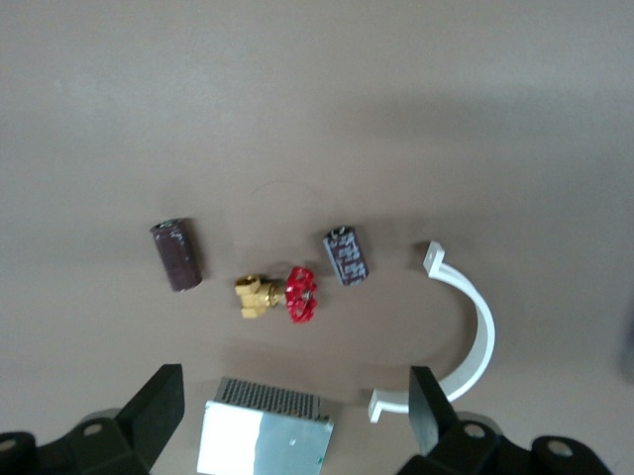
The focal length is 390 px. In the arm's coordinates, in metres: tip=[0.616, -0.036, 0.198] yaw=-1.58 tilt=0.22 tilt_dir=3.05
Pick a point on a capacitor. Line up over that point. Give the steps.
Capacitor: at (340, 241)
Where the gripper would land: (312, 242)
Offset right in the image: about 0.025 m
Offset up in the image: about 0.009 m
Image right, in the arm's axes = (cos(yaw), sin(yaw)) = (cos(-1.58), sin(-1.58)) = (-0.009, -1.000)
Image up, in the arm's axes = (-sin(yaw), cos(yaw)) = (1.000, -0.009)
Move = offset right * image right + offset up * image up = 0.025 * (-0.009, -1.000) + 0.009 * (1.000, -0.009) = (0.009, -0.025) m
Goal = tip + move = (0.616, -0.036) + (0.009, -0.025) = (0.625, -0.061) m
Distance to move = sqrt(0.009^2 + (-0.025)^2) = 0.027 m
Lined up before the move (within 0.02 m)? 0.027 >= 0.02, so no
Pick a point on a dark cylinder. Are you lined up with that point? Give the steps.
Dark cylinder: at (172, 242)
Where the gripper would land: (312, 242)
Offset right in the image: about -0.123 m
Offset up in the image: about 0.009 m
Image right, in the arm's axes = (cos(yaw), sin(yaw)) = (cos(-1.58), sin(-1.58)) = (-0.009, -1.000)
Image up, in the arm's axes = (-sin(yaw), cos(yaw)) = (1.000, -0.009)
Move = offset right * image right + offset up * image up = -0.123 * (-0.009, -1.000) + 0.009 * (1.000, -0.009) = (0.010, 0.123) m
Goal = tip + move = (0.616, -0.036) + (0.010, 0.123) = (0.626, 0.087) m
Distance to move = sqrt(0.010^2 + 0.123^2) = 0.123 m
Lined up (within 0.02 m)? 0.123 >= 0.02, so no
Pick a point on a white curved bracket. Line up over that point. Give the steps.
White curved bracket: at (392, 401)
Where the gripper would land: (312, 242)
Offset right in the image: about 0.080 m
Offset up in the image: about -0.170 m
Image right, in the arm's axes = (cos(yaw), sin(yaw)) = (cos(-1.58), sin(-1.58)) = (-0.009, -1.000)
Image up, in the arm's axes = (-sin(yaw), cos(yaw)) = (1.000, -0.009)
Move = offset right * image right + offset up * image up = 0.080 * (-0.009, -1.000) + (-0.170) * (1.000, -0.009) = (-0.171, -0.078) m
Goal = tip + move = (0.616, -0.036) + (-0.171, -0.078) = (0.445, -0.114) m
Distance to move = sqrt((-0.171)^2 + (-0.078)^2) = 0.188 m
Lined up before the move (within 0.02 m)? 0.188 >= 0.02, so no
